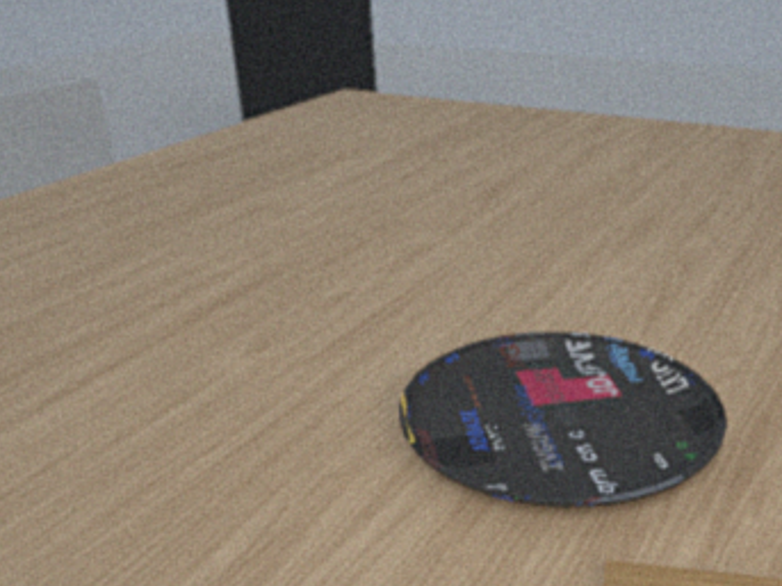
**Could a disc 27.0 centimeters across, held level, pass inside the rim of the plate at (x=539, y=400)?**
no

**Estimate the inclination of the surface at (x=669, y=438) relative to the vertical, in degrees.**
90 deg

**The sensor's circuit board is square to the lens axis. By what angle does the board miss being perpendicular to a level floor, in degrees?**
24 deg

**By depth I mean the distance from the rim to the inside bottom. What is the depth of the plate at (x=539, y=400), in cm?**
0.8 centimeters

